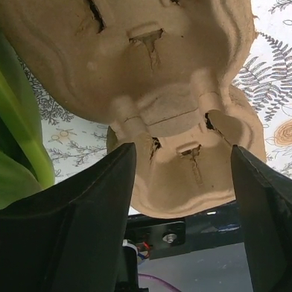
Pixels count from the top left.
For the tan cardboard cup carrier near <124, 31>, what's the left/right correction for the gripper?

left 3.5 cm

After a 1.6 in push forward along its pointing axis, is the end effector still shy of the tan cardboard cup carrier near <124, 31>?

yes

